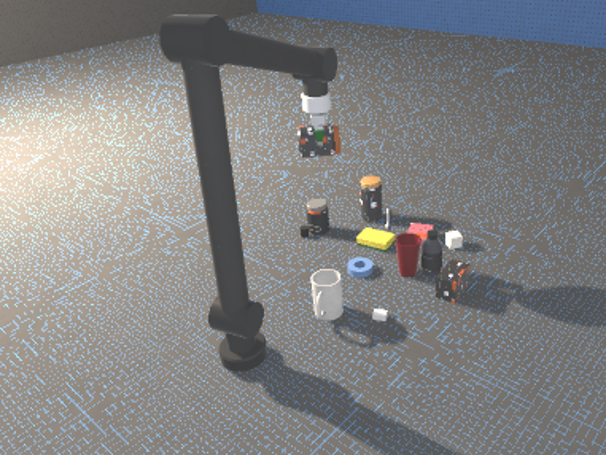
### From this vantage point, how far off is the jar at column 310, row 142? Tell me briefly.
Maybe 1.34 metres.

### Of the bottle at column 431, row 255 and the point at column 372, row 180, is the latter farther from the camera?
yep

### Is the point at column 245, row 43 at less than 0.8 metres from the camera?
nope

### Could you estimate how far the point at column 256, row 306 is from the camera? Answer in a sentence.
It's about 1.15 metres away.

